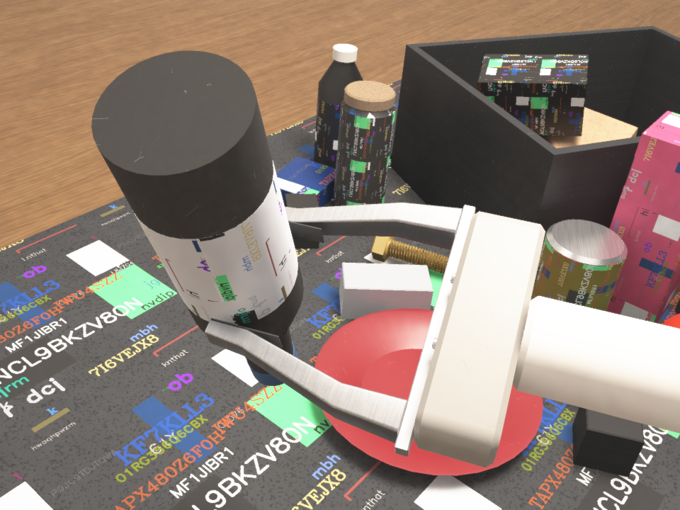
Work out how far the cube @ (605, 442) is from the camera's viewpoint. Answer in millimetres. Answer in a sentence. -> The distance between the lens and the cube @ (605, 442) is 579 mm.
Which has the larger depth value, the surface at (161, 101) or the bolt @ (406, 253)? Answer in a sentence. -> Looking at the surface at (161, 101) and the bolt @ (406, 253), the one further back is the bolt @ (406, 253).
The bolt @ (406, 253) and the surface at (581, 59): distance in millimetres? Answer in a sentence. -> The estimated distance from the surface at (581, 59) to the bolt @ (406, 253) is 314 mm.
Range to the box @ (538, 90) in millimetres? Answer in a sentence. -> The distance between the lens and the box @ (538, 90) is 840 mm.
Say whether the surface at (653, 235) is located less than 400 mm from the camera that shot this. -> no
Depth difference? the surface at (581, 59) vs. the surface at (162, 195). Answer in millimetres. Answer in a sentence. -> Along the optical axis, the surface at (581, 59) is offset behind the surface at (162, 195) by 597 mm.
